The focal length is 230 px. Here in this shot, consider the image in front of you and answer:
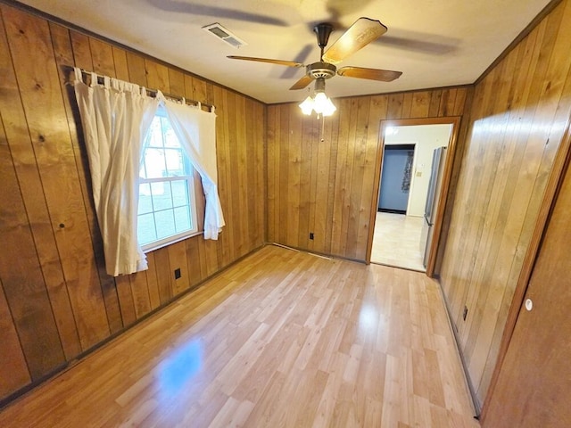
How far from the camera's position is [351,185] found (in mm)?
3283

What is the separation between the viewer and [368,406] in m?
1.44

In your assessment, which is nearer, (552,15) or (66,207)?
(552,15)

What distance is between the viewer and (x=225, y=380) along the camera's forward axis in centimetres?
160

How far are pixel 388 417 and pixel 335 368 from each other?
0.41 meters

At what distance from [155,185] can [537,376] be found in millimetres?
2762

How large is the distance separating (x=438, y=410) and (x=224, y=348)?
4.97 ft

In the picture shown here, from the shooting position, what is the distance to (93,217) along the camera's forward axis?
5.56 feet

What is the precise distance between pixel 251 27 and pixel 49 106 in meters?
1.36

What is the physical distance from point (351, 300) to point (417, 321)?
630 mm

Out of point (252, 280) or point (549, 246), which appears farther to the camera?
point (252, 280)

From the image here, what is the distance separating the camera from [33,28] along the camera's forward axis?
1.34m

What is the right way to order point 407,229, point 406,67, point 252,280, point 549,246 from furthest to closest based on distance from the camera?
point 407,229 > point 252,280 > point 406,67 > point 549,246

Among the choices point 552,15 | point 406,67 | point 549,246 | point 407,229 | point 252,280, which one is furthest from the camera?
point 407,229

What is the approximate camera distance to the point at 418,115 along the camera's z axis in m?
2.77

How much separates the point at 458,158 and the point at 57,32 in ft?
12.0

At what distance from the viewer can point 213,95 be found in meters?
2.60

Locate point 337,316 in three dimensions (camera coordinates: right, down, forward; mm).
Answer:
(517, 1012, 2275)

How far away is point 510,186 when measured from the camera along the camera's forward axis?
138 centimetres

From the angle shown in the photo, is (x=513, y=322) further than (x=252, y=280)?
No

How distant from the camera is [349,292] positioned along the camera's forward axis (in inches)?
106

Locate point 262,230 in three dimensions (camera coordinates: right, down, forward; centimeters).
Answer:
(-39, 28, 396)

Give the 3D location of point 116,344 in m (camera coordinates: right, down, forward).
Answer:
(-1.38, 1.07, 1.88)
